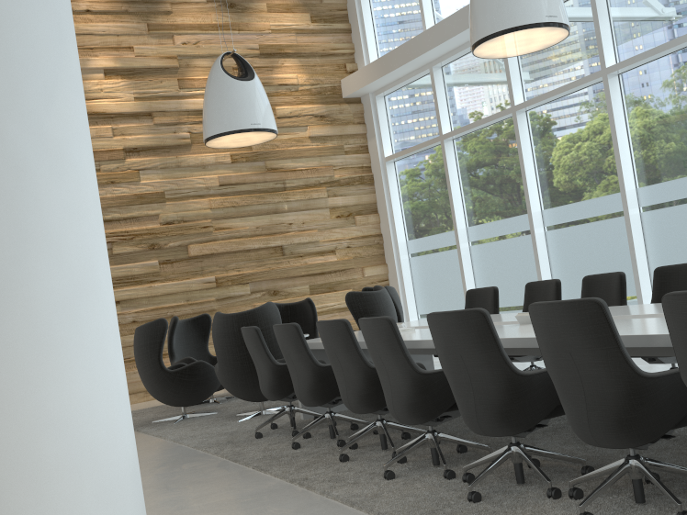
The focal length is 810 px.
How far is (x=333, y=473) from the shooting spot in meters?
5.14

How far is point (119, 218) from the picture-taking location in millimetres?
11827

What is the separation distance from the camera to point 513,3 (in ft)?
22.5

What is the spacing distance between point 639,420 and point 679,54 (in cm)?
637

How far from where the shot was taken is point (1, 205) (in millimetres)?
2804

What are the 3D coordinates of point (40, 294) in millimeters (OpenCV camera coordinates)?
(-1045, 128, 2826)

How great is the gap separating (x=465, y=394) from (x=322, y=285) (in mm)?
8906

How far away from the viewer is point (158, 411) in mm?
10068

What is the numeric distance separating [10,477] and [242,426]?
5.09 metres

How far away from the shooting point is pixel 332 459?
5.59 m

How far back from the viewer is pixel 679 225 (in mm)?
8779

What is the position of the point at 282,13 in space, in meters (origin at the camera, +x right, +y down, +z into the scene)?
(-0.98, -3.91, 13.17)

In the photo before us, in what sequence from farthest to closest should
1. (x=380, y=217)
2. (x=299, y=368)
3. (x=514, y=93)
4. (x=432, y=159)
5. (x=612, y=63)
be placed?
(x=380, y=217) > (x=432, y=159) > (x=514, y=93) > (x=612, y=63) > (x=299, y=368)

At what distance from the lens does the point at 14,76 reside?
113 inches

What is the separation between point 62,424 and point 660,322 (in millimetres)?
2962

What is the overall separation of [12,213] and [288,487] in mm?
2819

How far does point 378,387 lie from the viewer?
17.5 ft

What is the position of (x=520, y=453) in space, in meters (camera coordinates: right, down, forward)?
(0.90, 1.00, 4.12)

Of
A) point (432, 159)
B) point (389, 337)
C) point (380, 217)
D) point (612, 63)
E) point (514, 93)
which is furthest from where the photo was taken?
point (380, 217)

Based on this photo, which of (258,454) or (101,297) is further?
(258,454)

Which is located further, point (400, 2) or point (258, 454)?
point (400, 2)

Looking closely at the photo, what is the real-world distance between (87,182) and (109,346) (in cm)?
62

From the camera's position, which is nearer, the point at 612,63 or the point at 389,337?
the point at 389,337
